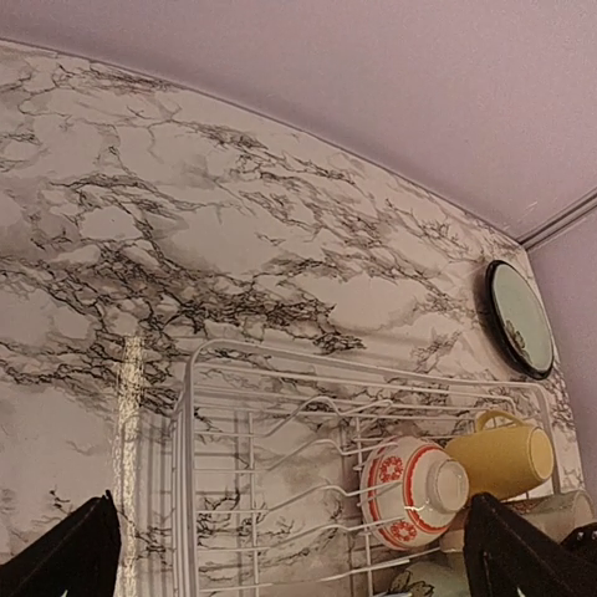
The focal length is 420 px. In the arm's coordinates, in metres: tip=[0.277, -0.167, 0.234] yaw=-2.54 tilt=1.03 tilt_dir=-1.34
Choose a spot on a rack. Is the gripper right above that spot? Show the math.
Rack: at (276, 428)
Where the gripper would land: (127, 509)
Offset right in the image ≈ 0.122 m
Offset up in the image ≈ 0.079 m
Image right, in the arm's axes = (cos(yaw), sin(yaw)) = (cos(-2.54), sin(-2.54)) = (-0.824, -0.566)
Image up, in the arm's axes = (-sin(yaw), cos(yaw)) = (0.566, -0.824)
Move = offset right · image right + offset up · image up = 0.122 · (-0.824, -0.566) + 0.079 · (0.566, -0.824) = (-0.056, -0.134) m
Target = tip + move = (0.277, -0.167) + (-0.056, -0.134) = (0.221, -0.301) m
Length of the move = √((-0.056)² + (-0.134)²) = 0.145 m
Lined up (within 0.02 m)? 0.145 ≥ 0.02, so no
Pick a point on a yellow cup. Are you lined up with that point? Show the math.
Yellow cup: at (509, 460)
Where the gripper would land: (127, 509)
Offset right in the image ≈ 0.311 m
Offset up in the image ≈ 0.035 m
Image right, in the arm's axes = (cos(yaw), sin(yaw)) = (cos(-2.54), sin(-2.54)) = (-0.824, -0.566)
Image up, in the arm's axes = (-sin(yaw), cos(yaw)) = (0.566, -0.824)
Move = offset right · image right + offset up · image up = 0.311 · (-0.824, -0.566) + 0.035 · (0.566, -0.824) = (-0.236, -0.205) m
Target = tip + move = (0.277, -0.167) + (-0.236, -0.205) = (0.041, -0.372) m
Length of the move = √((-0.236)² + (-0.205)²) = 0.313 m
Lined up (within 0.02 m)? 0.313 ≥ 0.02, so no
